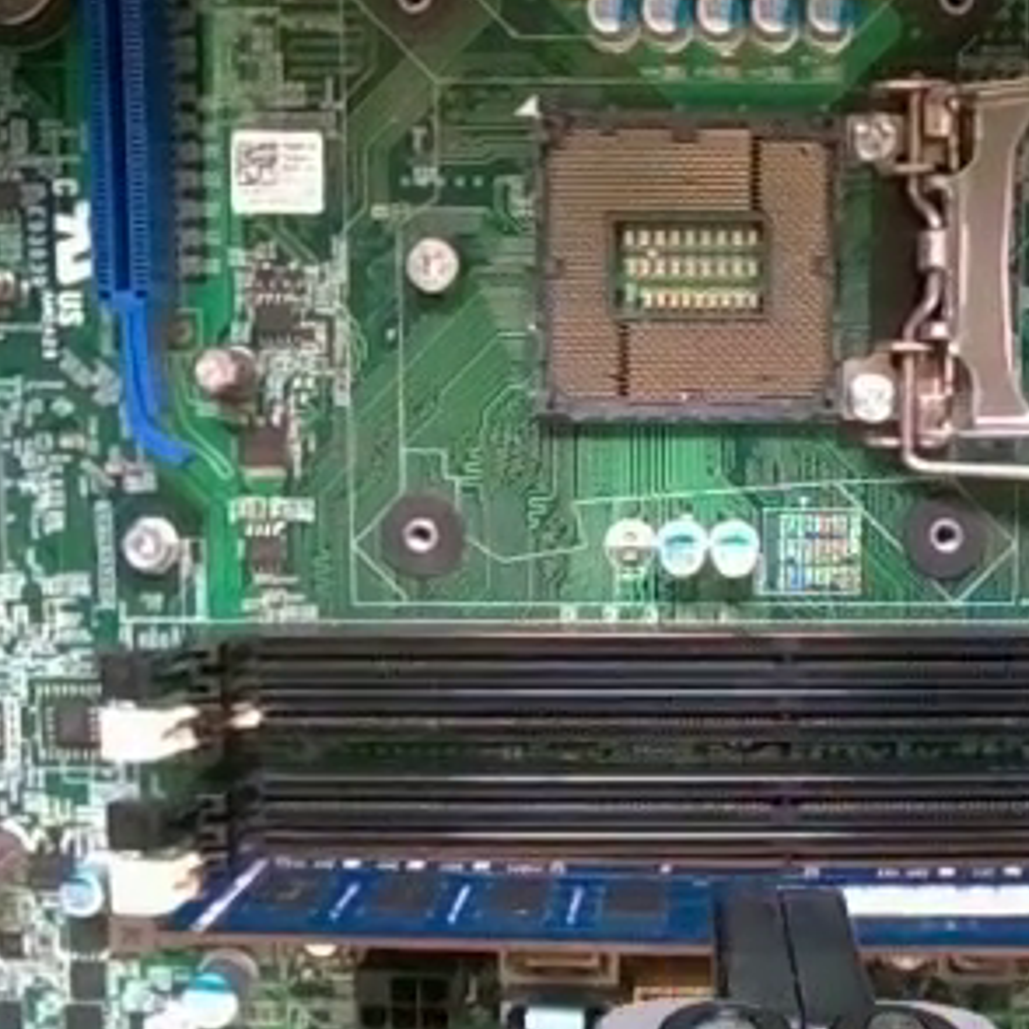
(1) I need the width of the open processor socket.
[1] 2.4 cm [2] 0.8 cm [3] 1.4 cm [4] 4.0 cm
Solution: [4]
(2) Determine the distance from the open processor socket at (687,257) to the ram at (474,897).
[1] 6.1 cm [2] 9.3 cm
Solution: [2]
